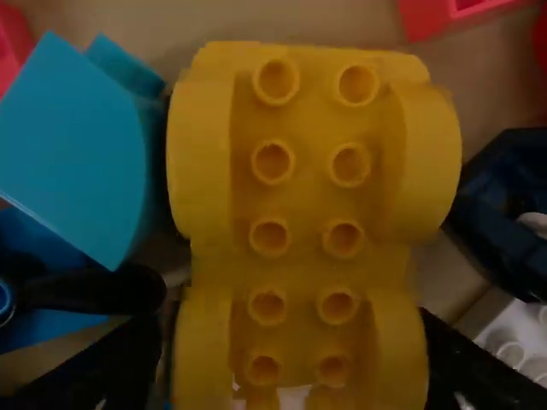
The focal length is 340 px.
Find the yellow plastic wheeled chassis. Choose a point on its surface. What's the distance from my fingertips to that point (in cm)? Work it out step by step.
Where the fingertips would meet: at (282, 329), depth ≈ 9.5 cm
Yellow plastic wheeled chassis: at (307, 200), depth ≈ 7.0 cm
Forward = object depth − fingertip depth = 7.0 − 9.5 = -2.5 cm
Right of the fingertips ≈ 0.5 cm
Down from the fingertips ≈ -3.6 cm
Distance = √(forward² + right² + down²) = √((-2.5)² + 0.5² + (-3.6)²) = 4.4 cm
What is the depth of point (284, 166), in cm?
6.8
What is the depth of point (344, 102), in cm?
6.5
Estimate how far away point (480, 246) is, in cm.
9.0
